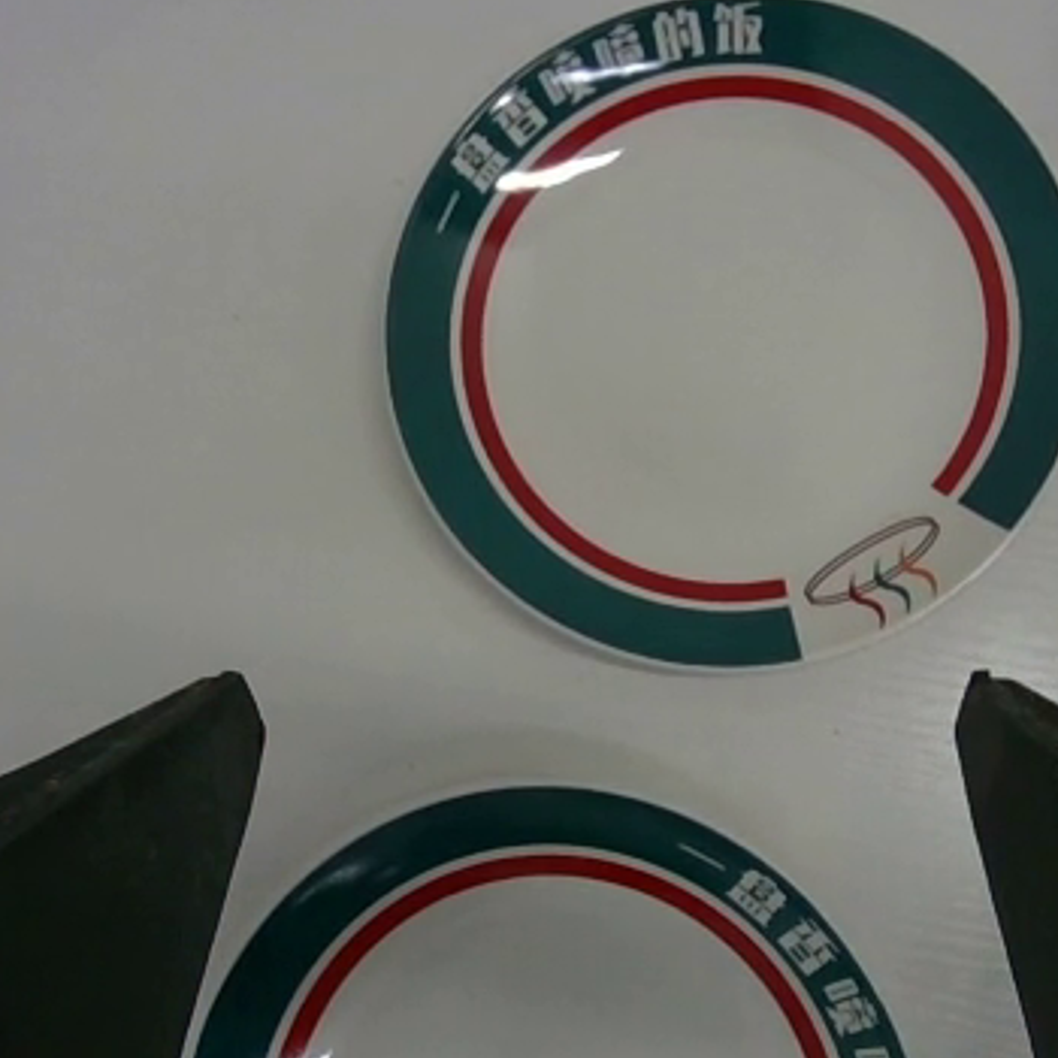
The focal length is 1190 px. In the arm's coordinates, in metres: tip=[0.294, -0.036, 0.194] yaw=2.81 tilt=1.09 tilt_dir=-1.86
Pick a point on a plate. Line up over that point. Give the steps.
Plate: at (742, 297)
Spot straight below the gripper: (684, 769)
Error right in the image ≈ 0.019 m
Error up in the image ≈ 0.138 m
Image right, in the arm's axes = (cos(yaw), sin(yaw)) = (cos(2.81), sin(2.81)) = (-0.946, 0.326)
Image up, in the arm's axes = (-sin(yaw), cos(yaw)) = (-0.326, -0.946)
Move = error right × image right + error up × image up = 0.019 × (-0.946, 0.326) + 0.138 × (-0.326, -0.946) = (-0.063, -0.124) m
Goal = tip + move = (0.294, -0.036) + (-0.063, -0.124) = (0.231, -0.160) m
Distance to move = √((-0.063)² + (-0.124)²) = 0.139 m
Already lined up (within 0.02 m)? 0.139 ≥ 0.02, so no
